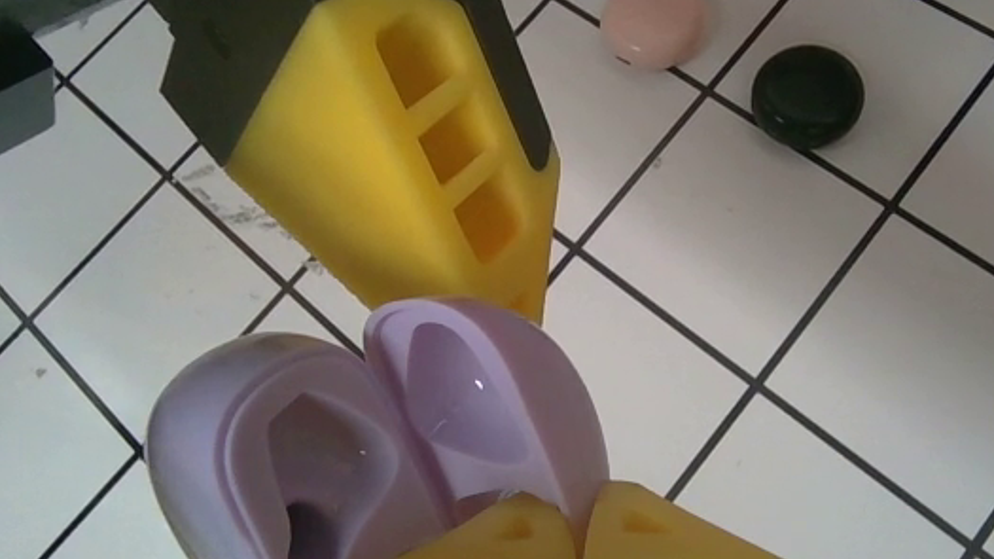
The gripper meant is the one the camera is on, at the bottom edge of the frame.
Prompt: Tell me the up/down offset of the closed pink case near x=652, y=21 relative to the end effector's line of sight in the wrist image. Use mm. No need to be exact.
Response: Up: 14 millimetres

Prompt: The gripper must shift which way to line up with the closed black case near x=807, y=97, left or right?
Response: Right

Prompt: If you want to line up with the closed pink case near x=652, y=21, is it a left or a right move?
Response: Right

Prompt: In the direction the gripper is pointing, how far off is the closed pink case near x=652, y=21? Use mm. No need to be exact.
Response: 299 millimetres

Prompt: Along the gripper's pointing direction, how far is the fingertip plane from the closed black case near x=807, y=97? Use mm. No need to be exact.
Response: 258 millimetres

